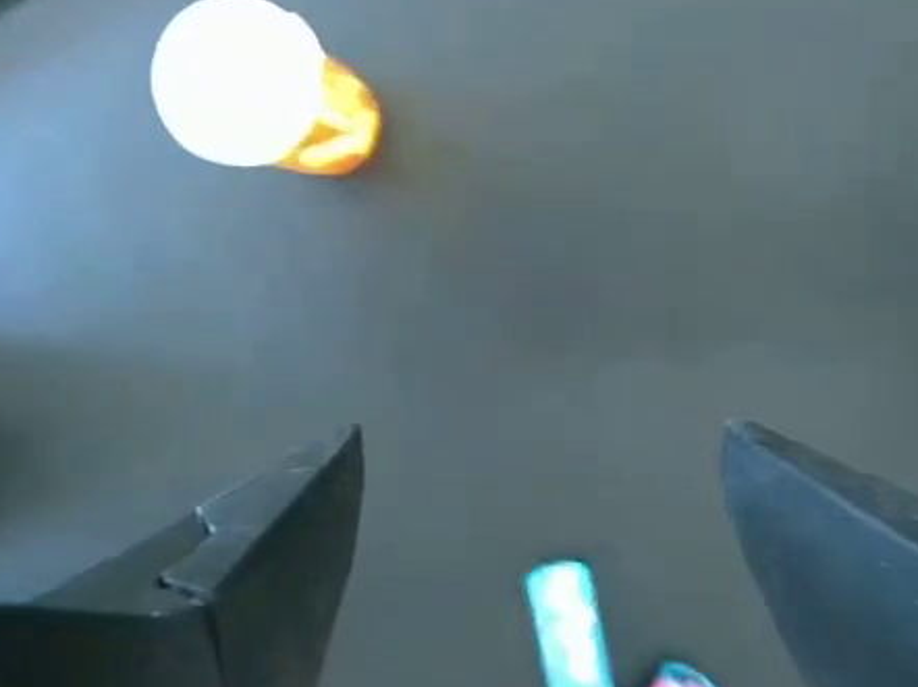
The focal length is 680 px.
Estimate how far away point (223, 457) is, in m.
0.289
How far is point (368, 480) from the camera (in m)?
0.276
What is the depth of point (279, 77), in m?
0.184
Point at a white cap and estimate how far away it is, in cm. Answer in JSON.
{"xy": [237, 59], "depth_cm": 18.0}
